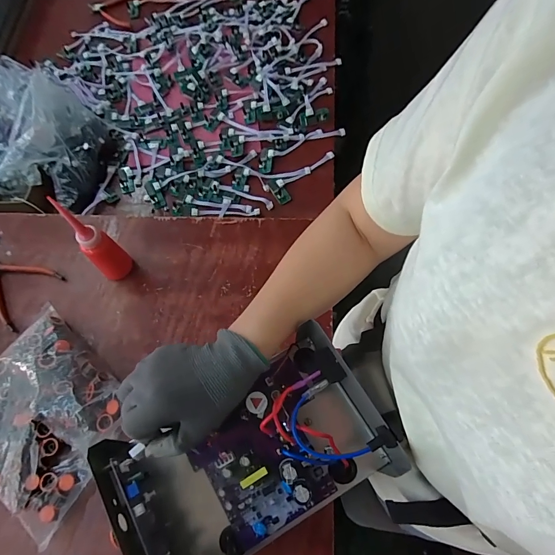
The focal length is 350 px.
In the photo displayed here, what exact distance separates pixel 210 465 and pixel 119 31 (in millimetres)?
1044

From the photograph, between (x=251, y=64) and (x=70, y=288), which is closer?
(x=70, y=288)

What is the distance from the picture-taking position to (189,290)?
543mm

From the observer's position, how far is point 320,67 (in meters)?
0.852

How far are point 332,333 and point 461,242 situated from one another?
12.36 inches

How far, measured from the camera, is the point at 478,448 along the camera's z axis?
0.662 ft

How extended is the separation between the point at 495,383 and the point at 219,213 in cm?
59.1

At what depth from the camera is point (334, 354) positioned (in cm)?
31.5

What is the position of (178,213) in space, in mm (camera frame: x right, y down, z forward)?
(-196, -118, 706)

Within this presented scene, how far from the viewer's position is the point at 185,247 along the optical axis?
0.573 m

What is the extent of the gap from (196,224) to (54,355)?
288mm

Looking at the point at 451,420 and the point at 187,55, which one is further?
the point at 187,55

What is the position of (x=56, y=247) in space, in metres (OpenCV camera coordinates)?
(-0.364, -0.044, 0.578)

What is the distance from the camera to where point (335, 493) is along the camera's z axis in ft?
0.998

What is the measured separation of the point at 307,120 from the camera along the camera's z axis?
31.01 inches

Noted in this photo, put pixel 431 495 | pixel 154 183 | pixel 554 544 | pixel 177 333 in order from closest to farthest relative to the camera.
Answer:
pixel 554 544 < pixel 431 495 < pixel 177 333 < pixel 154 183

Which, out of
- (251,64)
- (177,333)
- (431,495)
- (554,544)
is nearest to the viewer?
(554,544)

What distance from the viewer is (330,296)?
33.9 centimetres

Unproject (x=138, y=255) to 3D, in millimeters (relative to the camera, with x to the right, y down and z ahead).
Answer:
(-227, -31, 575)

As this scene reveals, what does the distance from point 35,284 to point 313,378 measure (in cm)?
49.2

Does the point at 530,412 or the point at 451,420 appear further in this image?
the point at 451,420

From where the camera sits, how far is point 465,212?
0.203 m

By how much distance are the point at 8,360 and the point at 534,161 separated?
59.0 centimetres
